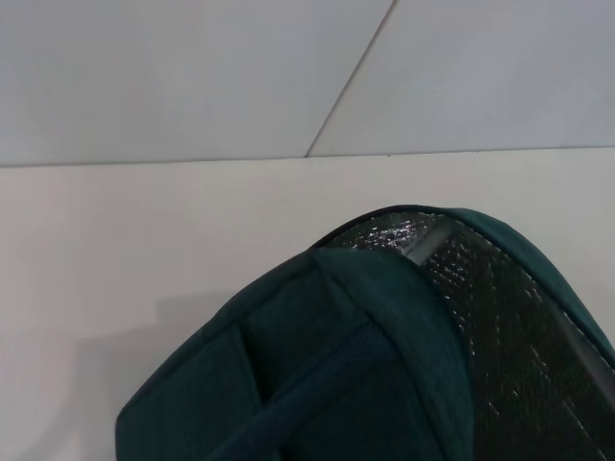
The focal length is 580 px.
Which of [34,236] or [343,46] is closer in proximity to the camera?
[34,236]

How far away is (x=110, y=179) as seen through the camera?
0.428 meters

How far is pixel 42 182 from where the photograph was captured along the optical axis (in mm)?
402

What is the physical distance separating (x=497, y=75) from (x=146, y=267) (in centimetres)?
36.7

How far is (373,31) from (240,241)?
0.184 metres

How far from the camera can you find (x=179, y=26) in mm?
361

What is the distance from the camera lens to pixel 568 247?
0.633 m

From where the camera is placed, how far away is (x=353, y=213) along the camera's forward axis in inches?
20.47

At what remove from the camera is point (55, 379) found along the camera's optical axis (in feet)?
1.069

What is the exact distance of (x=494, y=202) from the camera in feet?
2.060

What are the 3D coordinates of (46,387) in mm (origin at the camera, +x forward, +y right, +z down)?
(322, -139, 84)

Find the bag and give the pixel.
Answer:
[328, 384]

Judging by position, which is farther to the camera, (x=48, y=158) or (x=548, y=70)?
(x=548, y=70)

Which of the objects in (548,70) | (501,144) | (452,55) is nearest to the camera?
(452,55)

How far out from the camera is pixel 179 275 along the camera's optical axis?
40.2 cm

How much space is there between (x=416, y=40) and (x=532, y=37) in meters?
0.129

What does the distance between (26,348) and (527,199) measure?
0.532 metres

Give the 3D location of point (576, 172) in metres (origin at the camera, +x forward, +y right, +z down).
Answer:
(0.747, 0.347, -0.077)
